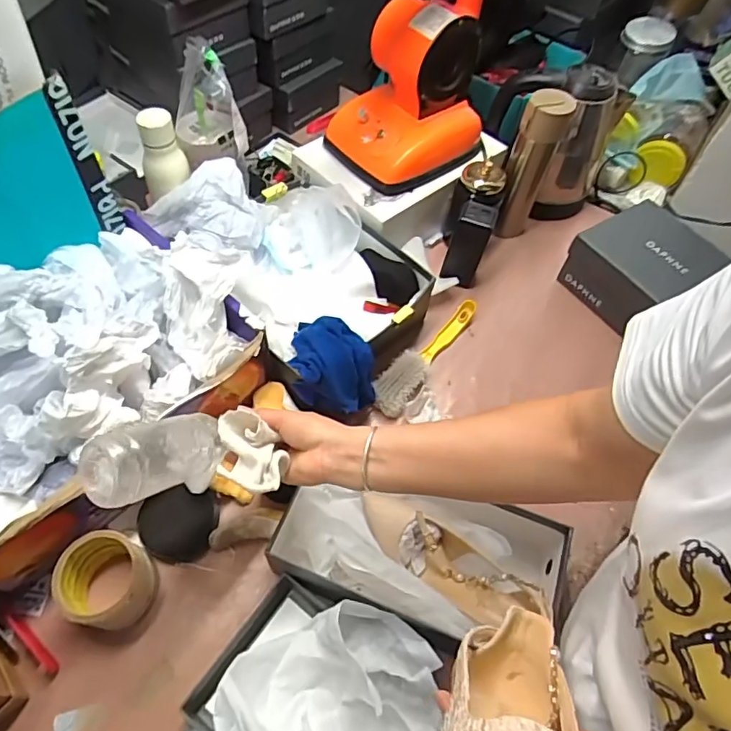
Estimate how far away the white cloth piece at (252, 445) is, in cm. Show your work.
Edges: (251, 410), (252, 493)
Actual size ≈ 7.7 cm
Size in pixels = √((252 − 251)² + (493 − 410)²) = 83 px
Focal length ≈ 530 px
Distance = focal length × actual size / size in pixels = 530 × 7.7 / 83 = 49.2 cm
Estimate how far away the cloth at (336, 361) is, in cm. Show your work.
Edges: (331, 316), (331, 417)
Actual size ≈ 13.2 cm
Size in pixels = 417 − 316 = 101 px
Distance = focal length × actual size / size in pixels = 530 × 13.2 / 101 = 69.3 cm
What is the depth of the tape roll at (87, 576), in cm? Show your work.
Edges: (51, 580), (158, 580)
Actual size ≈ 11.8 cm
Size in pixels = 158 − 51 = 107 px
Distance = focal length × actual size / size in pixels = 530 × 11.8 / 107 = 58.4 cm
